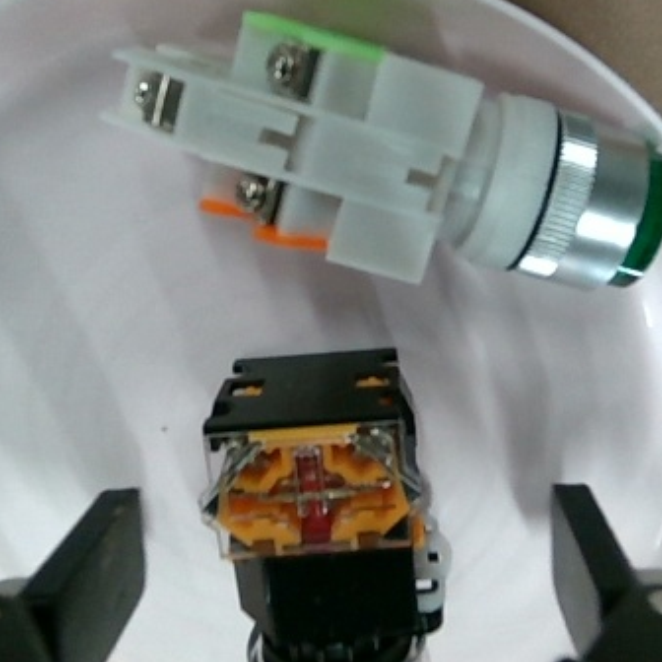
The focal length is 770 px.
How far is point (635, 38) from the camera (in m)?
0.135
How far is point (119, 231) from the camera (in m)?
0.140
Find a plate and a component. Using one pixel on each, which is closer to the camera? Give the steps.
Plate: pixel (8, 318), depth ≈ 14.4 cm
Component: pixel (359, 154), depth ≈ 10.2 cm
Comparison: 10.2 < 14.4
Closer to the camera: component
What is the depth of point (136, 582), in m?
0.147
